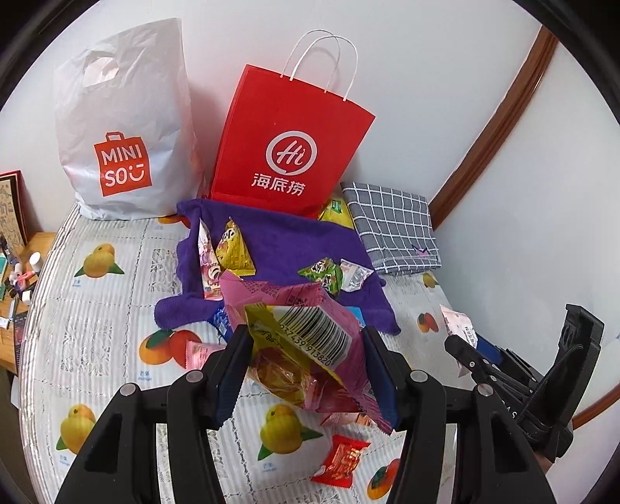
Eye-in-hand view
(1) What's the depth of the spot at pixel (x=195, y=341) in this frame (cm)? Use a full sentence.
Solution: Looking through the camera, the spot at pixel (x=195, y=341) is about 26.2 centimeters away.
(2) Give the 3D distance separating the spot at pixel (x=195, y=341) and the spot at pixel (x=201, y=259). Report lengths in cm. Use a full sentence.
Solution: The distance of the spot at pixel (x=195, y=341) from the spot at pixel (x=201, y=259) is about 11.2 centimeters.
(3) Between the spot at pixel (x=316, y=135) and the spot at pixel (x=406, y=383), what's closest to the camera? Use a full sentence.
Solution: Comparing how far the spot at pixel (x=316, y=135) and the spot at pixel (x=406, y=383) are from the camera, the nearer is the spot at pixel (x=406, y=383).
(4) How far back from the lens is the spot at pixel (x=279, y=160) (cm)? Use a full sentence.
Solution: The depth at the spot at pixel (x=279, y=160) is 36.2 centimeters.
(5) From where the camera stands, is the spot at pixel (x=201, y=259) or the spot at pixel (x=220, y=225) closer? Use a full sentence.
Solution: The nearer to the camera, of the spot at pixel (x=201, y=259) and the spot at pixel (x=220, y=225), is the spot at pixel (x=201, y=259).
(6) What's the range from the camera to the spot at pixel (x=354, y=446) (cm)? Use a full sentence.
Solution: The spot at pixel (x=354, y=446) sits 22.6 centimeters from the camera.
(7) distance from the spot at pixel (x=279, y=160) to the spot at pixel (x=220, y=225) (cm)? Reply in plain English.
Solution: Straight-line distance, the spot at pixel (x=279, y=160) to the spot at pixel (x=220, y=225): 15.1 centimeters.
(8) Taking depth into account, what's the distance between the spot at pixel (x=354, y=446) and the spot at pixel (x=316, y=135) (cm)? Use a full sentence.
Solution: The distance separating the spot at pixel (x=354, y=446) and the spot at pixel (x=316, y=135) is roughly 44.5 centimeters.
